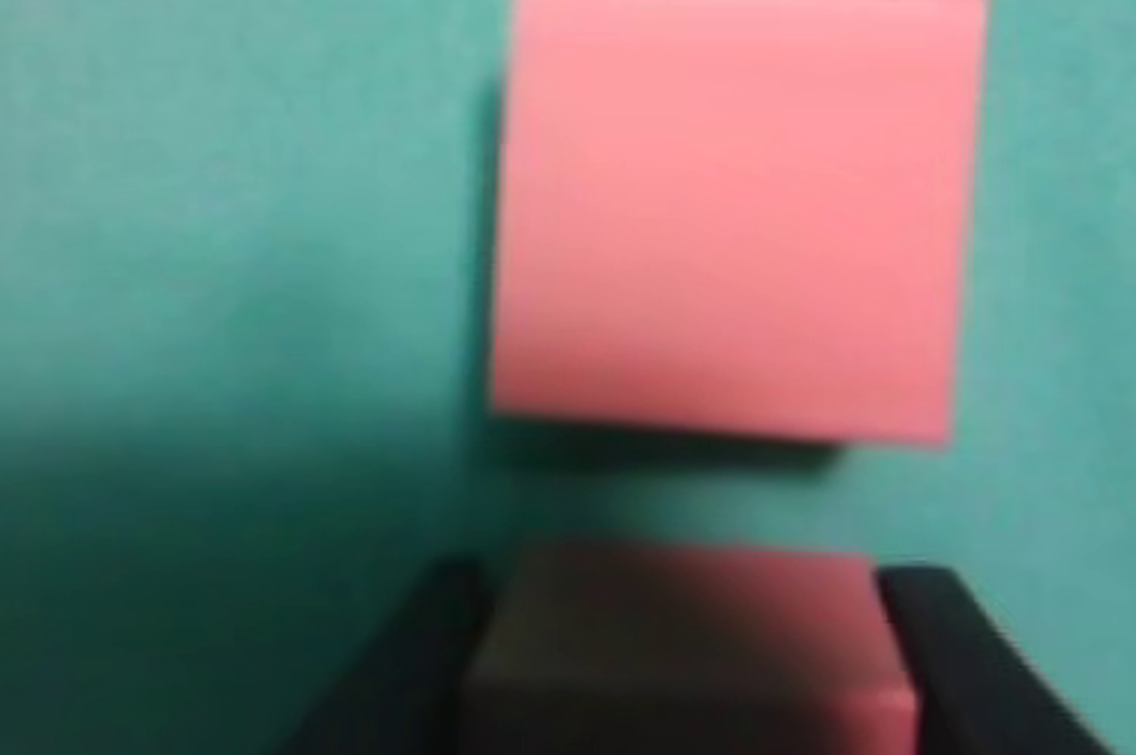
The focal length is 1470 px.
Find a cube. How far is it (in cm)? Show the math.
Location: (735, 151)
Endpoints: (502, 185), (965, 218)
Size in the image = √((965 - 502)² + (218 - 185)²) = 464 px
True size ≈ 3.0 cm
Distance = focal length · true size / size in the image = 1470 · 3.0 / 464 = 9.5 cm
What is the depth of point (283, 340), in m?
0.127
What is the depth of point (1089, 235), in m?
0.122
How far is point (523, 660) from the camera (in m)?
0.092
